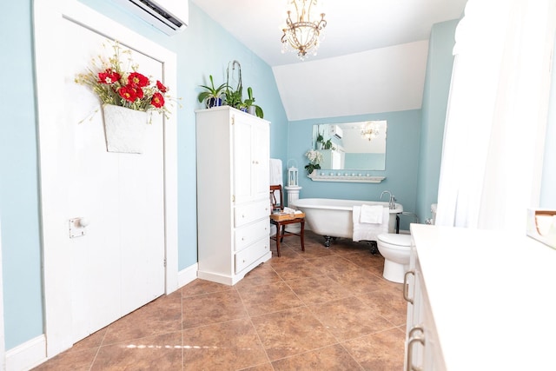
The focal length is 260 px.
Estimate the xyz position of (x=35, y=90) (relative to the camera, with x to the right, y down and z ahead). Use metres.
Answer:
(-1.36, -0.53, 1.48)

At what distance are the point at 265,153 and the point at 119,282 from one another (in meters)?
1.93

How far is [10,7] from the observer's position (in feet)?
4.54

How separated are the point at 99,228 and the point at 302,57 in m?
2.09

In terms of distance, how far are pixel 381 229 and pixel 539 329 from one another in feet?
10.2

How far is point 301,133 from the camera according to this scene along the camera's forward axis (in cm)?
491

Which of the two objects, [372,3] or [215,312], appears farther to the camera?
[372,3]

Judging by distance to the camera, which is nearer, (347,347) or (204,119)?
(347,347)

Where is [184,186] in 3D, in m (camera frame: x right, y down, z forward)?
(-0.91, 0.01, 2.57)

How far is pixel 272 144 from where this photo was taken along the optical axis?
4.30 meters

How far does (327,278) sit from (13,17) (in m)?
2.97

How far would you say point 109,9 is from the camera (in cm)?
185

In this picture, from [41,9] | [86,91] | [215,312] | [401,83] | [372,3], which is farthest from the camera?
[401,83]

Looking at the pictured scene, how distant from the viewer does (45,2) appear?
1488mm

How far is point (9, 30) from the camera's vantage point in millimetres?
1382

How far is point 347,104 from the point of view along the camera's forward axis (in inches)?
174

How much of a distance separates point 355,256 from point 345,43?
108 inches

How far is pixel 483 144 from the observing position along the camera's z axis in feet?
5.27

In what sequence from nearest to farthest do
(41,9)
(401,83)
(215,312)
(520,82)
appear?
(520,82) < (41,9) < (215,312) < (401,83)

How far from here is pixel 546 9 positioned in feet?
3.61

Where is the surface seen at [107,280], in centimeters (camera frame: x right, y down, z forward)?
(-123, 68, 190)

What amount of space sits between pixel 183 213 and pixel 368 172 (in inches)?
125

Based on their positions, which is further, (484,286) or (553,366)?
(484,286)
